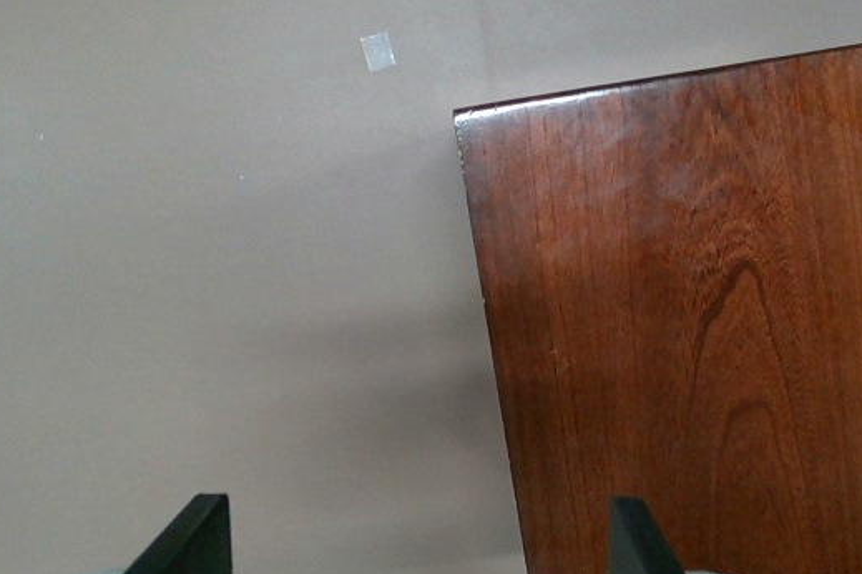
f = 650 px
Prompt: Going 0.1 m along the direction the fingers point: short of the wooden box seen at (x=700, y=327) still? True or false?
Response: true

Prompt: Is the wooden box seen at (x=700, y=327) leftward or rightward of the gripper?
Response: right

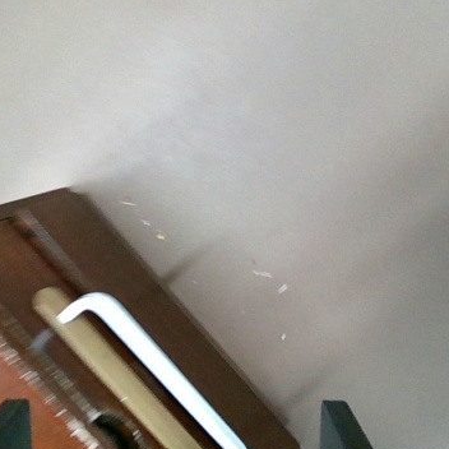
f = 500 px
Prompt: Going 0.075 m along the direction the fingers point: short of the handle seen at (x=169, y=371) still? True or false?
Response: true

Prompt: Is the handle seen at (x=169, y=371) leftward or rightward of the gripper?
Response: left

